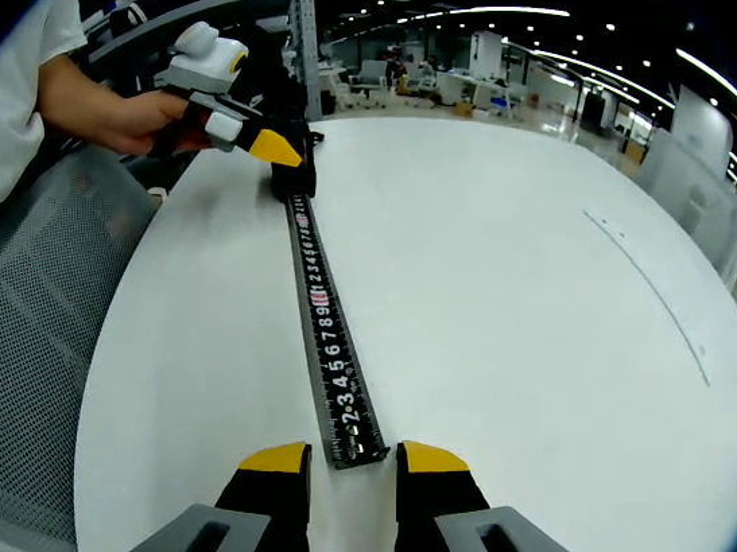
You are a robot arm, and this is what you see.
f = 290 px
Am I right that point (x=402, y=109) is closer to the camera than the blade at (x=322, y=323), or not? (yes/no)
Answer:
No
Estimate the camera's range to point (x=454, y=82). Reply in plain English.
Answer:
Looks like 3763 millimetres.
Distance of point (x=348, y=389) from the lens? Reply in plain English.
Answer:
The depth is 139 millimetres.
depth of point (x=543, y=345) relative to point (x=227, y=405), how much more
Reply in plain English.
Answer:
Roughly 29 millimetres farther from the camera.
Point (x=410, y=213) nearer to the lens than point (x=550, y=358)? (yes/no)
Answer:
No
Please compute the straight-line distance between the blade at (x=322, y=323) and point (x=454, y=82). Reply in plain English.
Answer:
Just about 5053 millimetres.
